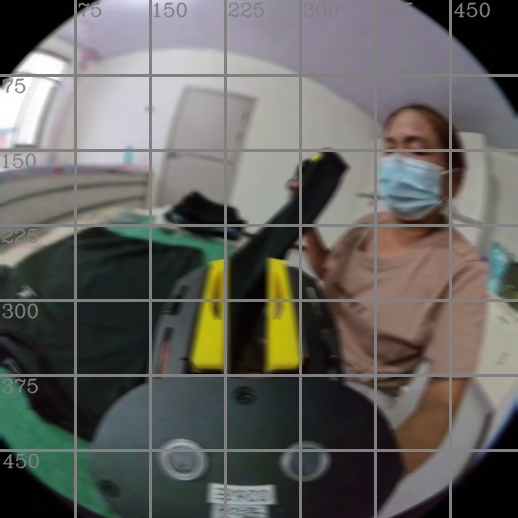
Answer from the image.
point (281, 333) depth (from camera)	73mm
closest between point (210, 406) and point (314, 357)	point (210, 406)
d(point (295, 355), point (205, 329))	41mm
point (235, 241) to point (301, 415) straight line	960mm
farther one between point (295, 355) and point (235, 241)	point (235, 241)
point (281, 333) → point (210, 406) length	43mm
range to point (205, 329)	72mm
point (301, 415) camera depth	39mm
